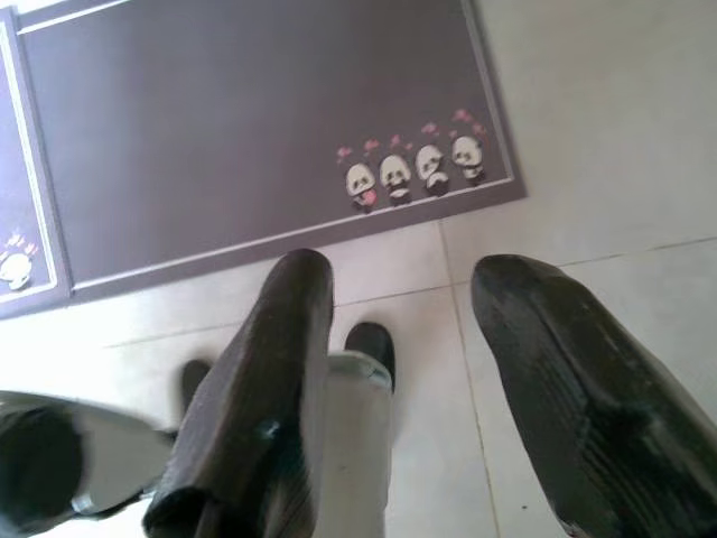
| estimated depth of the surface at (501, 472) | 57.0 cm |
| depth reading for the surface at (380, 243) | 61.4 cm |
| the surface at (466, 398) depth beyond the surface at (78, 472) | 27.0 cm |
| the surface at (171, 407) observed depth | 63.8 cm |
